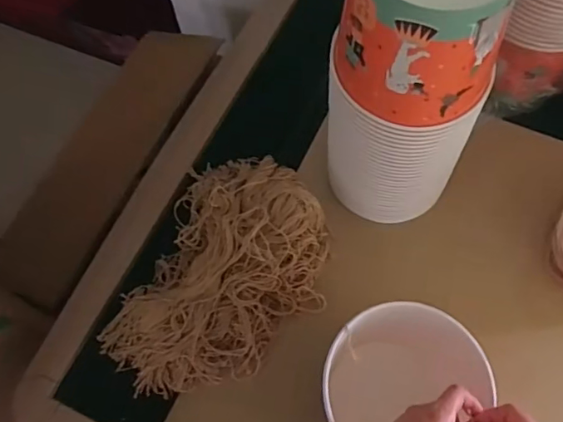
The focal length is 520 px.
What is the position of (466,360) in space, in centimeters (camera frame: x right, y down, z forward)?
(18.1, 14.5, 49.1)

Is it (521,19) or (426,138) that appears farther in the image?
(521,19)

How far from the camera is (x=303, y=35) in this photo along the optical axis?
749mm

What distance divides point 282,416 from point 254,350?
0.646ft

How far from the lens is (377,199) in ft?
2.141

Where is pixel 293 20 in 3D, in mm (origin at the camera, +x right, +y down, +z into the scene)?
(19, -271, 749)

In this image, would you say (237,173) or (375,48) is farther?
(237,173)

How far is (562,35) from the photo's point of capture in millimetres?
616

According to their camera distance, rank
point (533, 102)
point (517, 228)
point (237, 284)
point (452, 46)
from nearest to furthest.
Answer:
1. point (452, 46)
2. point (237, 284)
3. point (533, 102)
4. point (517, 228)

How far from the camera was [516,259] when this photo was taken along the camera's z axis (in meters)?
0.829

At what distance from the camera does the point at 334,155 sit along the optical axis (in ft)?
2.166

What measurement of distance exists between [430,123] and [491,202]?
408 mm

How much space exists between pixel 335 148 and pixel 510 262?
0.387 m

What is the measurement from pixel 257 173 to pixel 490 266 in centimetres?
42.7

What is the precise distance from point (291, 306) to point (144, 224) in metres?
0.232

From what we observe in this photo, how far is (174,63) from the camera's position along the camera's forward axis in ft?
4.027

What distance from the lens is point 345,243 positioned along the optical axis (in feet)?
2.581

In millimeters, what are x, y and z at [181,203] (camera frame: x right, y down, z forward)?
(-131, -9, 702)

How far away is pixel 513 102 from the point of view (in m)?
0.719

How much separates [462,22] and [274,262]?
34.2cm

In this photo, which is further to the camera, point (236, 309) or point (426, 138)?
point (236, 309)

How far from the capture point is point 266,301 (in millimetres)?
635

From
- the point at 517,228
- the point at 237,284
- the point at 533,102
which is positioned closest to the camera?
the point at 237,284
